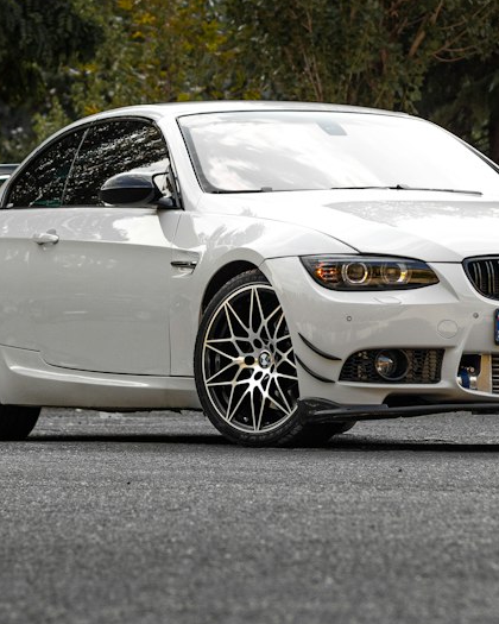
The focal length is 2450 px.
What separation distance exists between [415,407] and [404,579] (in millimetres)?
4239

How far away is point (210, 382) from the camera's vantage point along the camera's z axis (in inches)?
407

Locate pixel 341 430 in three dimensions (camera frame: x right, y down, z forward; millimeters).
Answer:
(419, 539, 11180)

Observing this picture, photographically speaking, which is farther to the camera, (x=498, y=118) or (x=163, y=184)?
(x=498, y=118)

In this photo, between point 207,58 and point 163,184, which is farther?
point 207,58

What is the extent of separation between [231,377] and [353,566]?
4.51 meters

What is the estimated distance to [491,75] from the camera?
28.3 m

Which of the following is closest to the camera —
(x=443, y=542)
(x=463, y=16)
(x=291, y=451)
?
(x=443, y=542)

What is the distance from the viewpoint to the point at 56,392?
444 inches

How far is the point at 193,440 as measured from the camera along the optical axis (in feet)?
36.7

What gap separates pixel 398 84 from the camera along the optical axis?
2382 centimetres

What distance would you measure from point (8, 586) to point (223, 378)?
4.76m

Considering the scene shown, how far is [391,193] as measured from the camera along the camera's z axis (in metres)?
10.7

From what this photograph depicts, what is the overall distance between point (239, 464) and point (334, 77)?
1512cm

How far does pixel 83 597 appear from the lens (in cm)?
535

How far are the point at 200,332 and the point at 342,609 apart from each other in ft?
17.5

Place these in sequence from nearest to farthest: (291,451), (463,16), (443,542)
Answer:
(443,542), (291,451), (463,16)

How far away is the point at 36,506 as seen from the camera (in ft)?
24.5

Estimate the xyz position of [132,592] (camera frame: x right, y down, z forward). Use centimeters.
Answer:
(-26, 61, 542)

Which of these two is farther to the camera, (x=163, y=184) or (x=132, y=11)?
(x=132, y=11)

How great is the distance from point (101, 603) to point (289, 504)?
2.09 m

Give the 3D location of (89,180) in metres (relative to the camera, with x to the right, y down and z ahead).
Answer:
(-0.76, -0.63, 11.69)

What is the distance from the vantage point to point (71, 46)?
68.8ft
